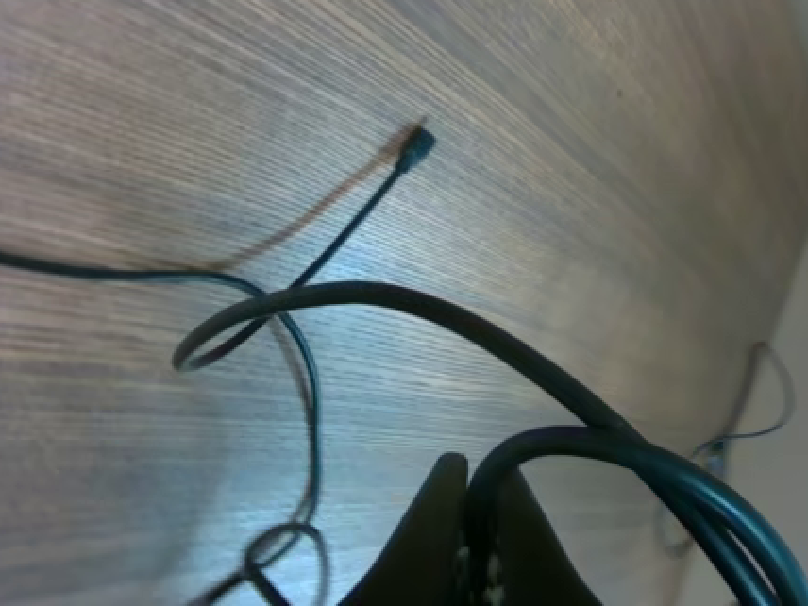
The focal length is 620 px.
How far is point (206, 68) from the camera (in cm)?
19.2
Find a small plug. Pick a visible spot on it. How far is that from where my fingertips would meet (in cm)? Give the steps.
Where the fingertips would meet: at (476, 484), depth ≈ 9.5 cm
Small plug: at (420, 142), depth ≈ 26.6 cm
Forward = object depth − fingertip depth = 26.6 − 9.5 = 17.1 cm
Right of the fingertips ≈ -2.6 cm
Down from the fingertips ≈ -8.8 cm
Total distance = √(forward² + right² + down²) = √(17.1² + (-2.6)² + (-8.8)²) = 19.4 cm
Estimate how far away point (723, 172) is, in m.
0.54
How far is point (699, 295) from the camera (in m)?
0.57
